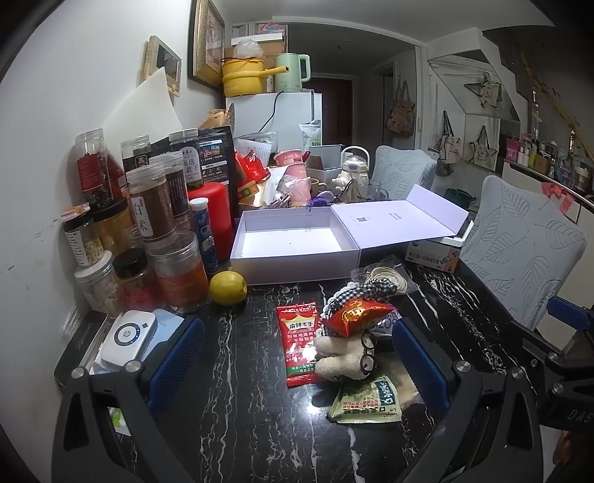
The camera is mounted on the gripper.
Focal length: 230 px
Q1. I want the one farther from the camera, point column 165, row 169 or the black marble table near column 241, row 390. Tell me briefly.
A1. Probably point column 165, row 169.

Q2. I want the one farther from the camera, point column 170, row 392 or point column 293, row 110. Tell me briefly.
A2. Probably point column 293, row 110.

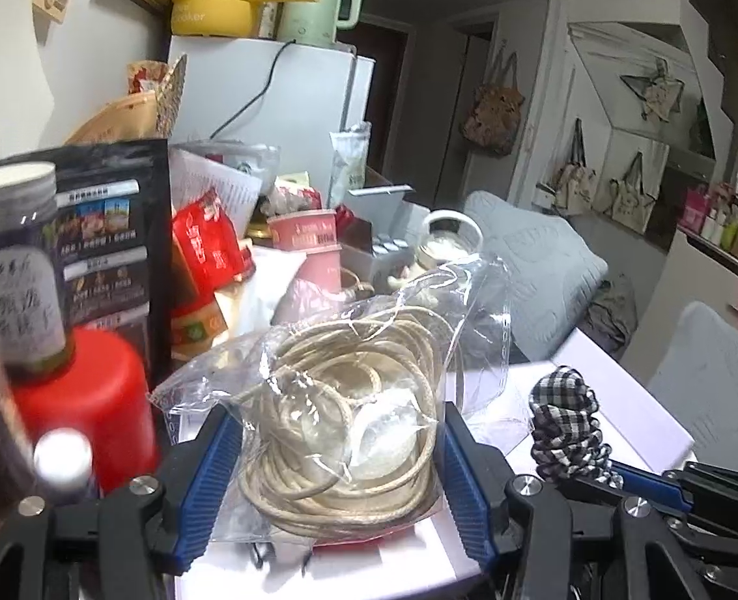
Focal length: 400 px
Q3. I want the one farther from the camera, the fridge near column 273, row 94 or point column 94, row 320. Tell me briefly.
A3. Probably the fridge near column 273, row 94.

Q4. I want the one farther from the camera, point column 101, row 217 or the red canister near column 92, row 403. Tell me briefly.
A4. Probably point column 101, row 217.

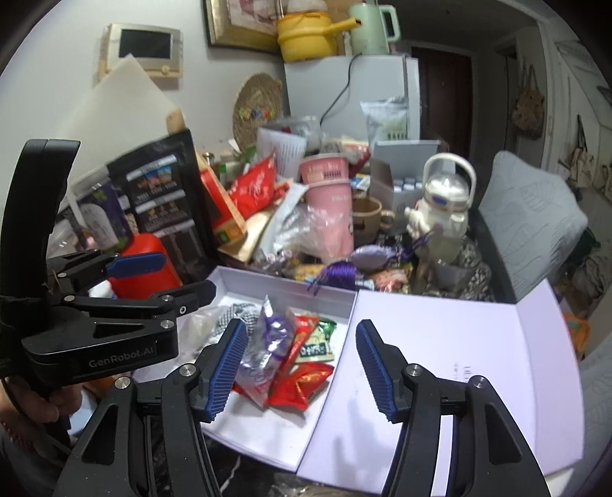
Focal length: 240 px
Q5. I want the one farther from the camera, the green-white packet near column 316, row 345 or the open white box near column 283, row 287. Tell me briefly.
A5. Probably the open white box.

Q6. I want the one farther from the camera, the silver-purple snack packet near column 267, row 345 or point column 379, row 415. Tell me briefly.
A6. Probably the silver-purple snack packet near column 267, row 345.

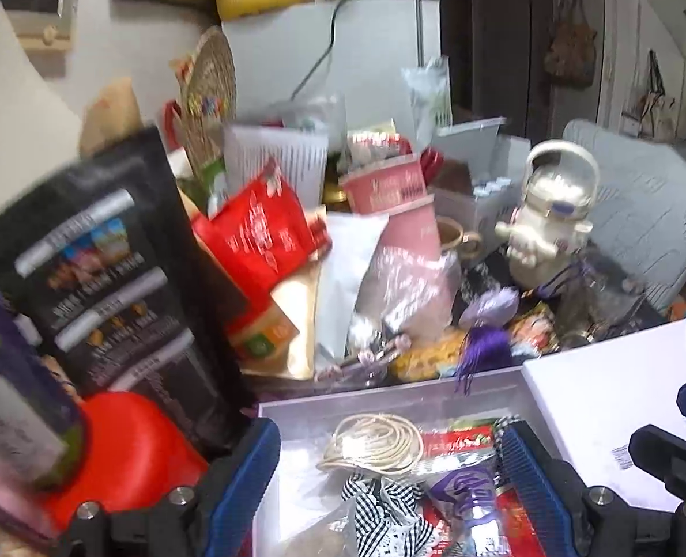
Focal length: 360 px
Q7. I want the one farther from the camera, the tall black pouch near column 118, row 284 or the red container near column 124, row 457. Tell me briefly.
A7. Probably the tall black pouch.

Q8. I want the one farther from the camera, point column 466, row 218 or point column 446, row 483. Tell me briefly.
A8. Probably point column 466, row 218.

